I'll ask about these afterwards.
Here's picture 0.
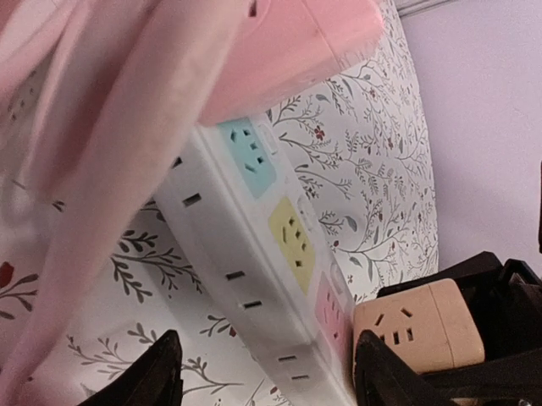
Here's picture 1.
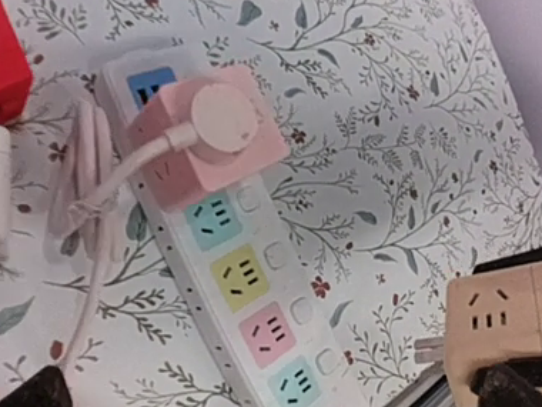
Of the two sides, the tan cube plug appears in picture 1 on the right.
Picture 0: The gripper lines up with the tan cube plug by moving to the right.
